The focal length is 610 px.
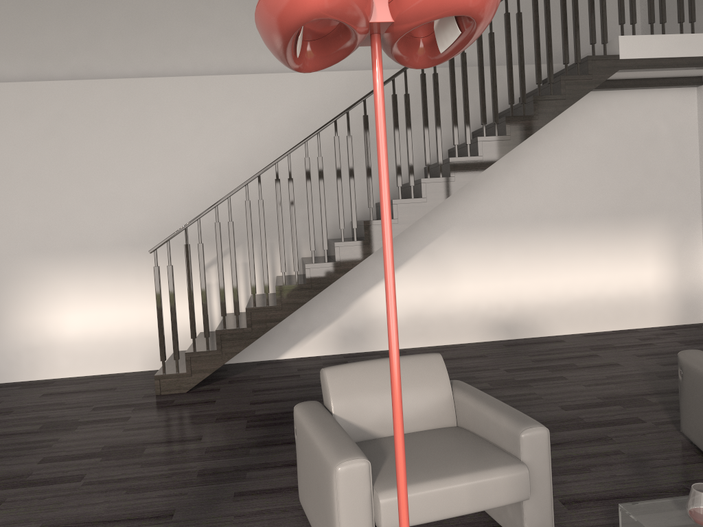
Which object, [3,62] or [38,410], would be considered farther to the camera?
[3,62]

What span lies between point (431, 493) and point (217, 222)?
11.7 feet

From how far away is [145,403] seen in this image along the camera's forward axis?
509 cm

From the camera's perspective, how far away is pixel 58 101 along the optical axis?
6109 mm

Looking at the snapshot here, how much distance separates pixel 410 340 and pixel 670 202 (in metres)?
3.35

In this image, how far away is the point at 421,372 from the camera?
3.09 meters

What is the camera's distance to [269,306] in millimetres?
5415

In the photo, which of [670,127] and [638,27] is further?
[638,27]

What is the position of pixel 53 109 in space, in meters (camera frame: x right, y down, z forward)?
(-2.99, -1.31, 6.11)

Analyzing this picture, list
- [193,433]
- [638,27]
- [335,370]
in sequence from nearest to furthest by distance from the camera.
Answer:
[335,370] → [193,433] → [638,27]

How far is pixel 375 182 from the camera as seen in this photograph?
21.3ft

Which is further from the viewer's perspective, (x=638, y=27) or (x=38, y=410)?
(x=638, y=27)

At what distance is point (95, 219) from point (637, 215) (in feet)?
19.2

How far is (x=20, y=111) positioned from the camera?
607 centimetres

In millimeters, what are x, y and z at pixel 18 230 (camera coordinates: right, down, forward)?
(-3337, -98, 6104)

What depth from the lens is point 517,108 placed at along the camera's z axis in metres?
6.01

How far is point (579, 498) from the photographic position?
300cm

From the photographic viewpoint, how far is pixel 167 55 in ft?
23.6

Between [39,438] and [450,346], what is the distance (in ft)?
13.1

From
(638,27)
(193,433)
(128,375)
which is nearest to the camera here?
(193,433)

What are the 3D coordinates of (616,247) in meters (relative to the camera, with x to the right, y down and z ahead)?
(2.97, 0.08, 6.83)

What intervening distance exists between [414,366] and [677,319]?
5133 mm

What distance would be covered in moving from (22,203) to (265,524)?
463cm
